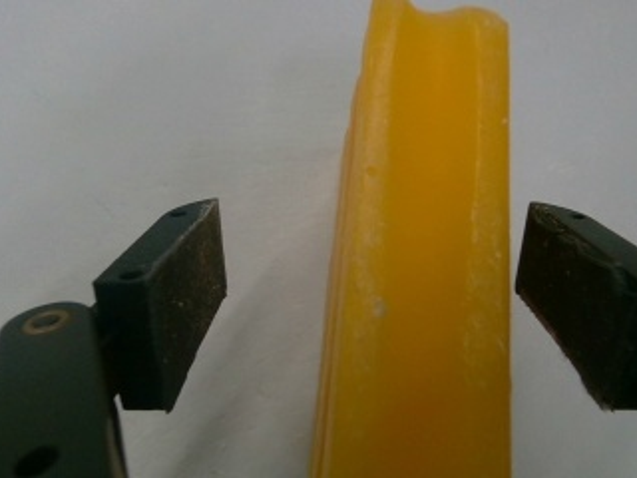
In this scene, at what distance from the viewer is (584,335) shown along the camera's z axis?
79 millimetres

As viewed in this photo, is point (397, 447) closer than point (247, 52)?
Yes

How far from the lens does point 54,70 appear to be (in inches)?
6.21

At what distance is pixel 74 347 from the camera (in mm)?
65

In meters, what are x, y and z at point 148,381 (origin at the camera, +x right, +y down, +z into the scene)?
(-0.029, 0.025, 0.076)

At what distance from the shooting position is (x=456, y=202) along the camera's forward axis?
0.242 feet

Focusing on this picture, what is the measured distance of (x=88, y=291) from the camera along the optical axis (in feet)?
0.45

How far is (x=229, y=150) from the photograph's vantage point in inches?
5.96

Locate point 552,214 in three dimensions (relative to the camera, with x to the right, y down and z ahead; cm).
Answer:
(5.1, -0.5, 9.2)

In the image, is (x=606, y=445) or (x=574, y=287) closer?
(x=574, y=287)

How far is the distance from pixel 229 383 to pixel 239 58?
0.373 feet

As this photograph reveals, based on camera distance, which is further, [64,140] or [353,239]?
[64,140]

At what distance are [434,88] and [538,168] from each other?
0.09 meters

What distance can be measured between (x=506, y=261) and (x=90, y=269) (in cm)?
12.4

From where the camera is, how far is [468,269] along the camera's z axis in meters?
0.07

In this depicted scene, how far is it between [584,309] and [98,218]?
0.458ft

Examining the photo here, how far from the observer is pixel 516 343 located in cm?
13.7
